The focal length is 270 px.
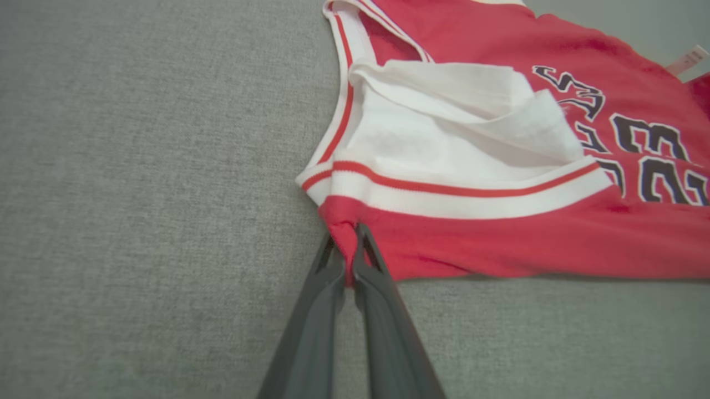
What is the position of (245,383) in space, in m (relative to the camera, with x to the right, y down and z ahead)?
(-0.039, 0.059, 0.091)

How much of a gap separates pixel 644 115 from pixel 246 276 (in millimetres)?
308

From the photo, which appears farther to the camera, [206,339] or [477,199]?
[477,199]

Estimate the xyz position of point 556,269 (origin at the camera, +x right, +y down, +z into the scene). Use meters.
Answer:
(0.098, 0.029, 0.133)

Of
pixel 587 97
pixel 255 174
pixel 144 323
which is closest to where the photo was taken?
pixel 144 323

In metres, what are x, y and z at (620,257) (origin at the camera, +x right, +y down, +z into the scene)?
(0.141, 0.025, 0.141)

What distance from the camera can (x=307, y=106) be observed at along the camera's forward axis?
0.467 feet

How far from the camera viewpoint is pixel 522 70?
0.198m

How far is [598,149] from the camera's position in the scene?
0.178m

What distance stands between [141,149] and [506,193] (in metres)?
0.166

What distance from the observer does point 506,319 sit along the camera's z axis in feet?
0.397

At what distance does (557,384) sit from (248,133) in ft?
0.592

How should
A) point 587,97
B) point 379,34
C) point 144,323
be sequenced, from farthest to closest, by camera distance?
point 587,97 → point 379,34 → point 144,323

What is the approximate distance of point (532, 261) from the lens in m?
0.128

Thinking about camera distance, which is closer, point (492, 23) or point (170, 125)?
point (170, 125)

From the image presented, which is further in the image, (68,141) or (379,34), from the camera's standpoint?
(379,34)

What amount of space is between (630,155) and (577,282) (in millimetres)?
115

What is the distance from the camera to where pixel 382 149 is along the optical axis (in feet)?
0.392

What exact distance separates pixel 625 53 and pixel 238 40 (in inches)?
12.96

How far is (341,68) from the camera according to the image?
15.7 cm

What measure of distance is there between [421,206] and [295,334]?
0.075m

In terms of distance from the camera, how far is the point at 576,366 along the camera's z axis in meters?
0.120

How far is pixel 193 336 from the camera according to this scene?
9.1cm
